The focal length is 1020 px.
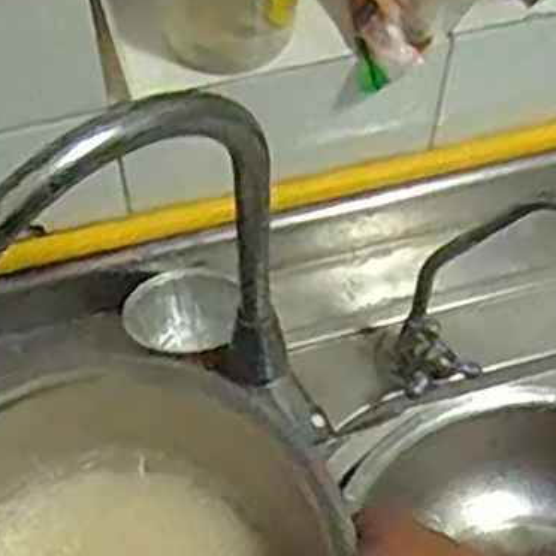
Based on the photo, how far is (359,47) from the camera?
22.81 inches

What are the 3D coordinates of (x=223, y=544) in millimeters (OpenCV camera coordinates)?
(-28, 135, 515)

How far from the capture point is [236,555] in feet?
1.684

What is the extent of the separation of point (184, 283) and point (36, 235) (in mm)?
99

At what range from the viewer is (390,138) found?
679mm

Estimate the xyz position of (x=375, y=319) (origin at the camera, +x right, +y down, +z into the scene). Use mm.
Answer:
(64, 27, 671)

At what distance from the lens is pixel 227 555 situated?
0.513 m

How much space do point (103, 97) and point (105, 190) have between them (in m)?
0.082

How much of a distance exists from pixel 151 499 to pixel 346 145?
288mm

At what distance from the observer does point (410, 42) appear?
0.574m

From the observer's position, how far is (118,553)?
0.512 meters

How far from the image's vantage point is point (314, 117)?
69.1cm

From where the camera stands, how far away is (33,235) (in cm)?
62.2

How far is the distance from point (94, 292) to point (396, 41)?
24.4 centimetres

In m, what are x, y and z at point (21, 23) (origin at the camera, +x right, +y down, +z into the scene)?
(-0.127, -0.126, 0.507)

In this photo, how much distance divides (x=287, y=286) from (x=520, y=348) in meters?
0.165

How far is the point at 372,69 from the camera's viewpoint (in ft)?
1.908
